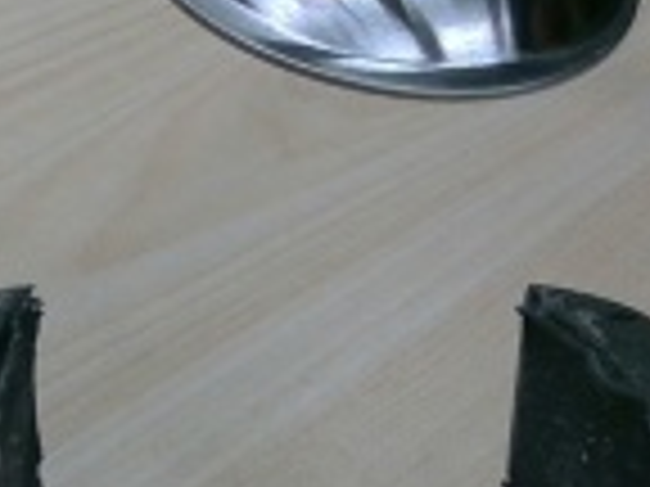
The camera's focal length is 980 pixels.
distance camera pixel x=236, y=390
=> 0.182 metres
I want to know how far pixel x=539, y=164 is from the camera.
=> 0.242 metres
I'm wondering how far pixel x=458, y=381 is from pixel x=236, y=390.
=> 0.044 metres
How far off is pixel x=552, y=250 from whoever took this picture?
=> 0.224 metres
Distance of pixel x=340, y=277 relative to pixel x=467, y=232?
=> 0.033 metres
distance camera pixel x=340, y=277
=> 0.206 metres
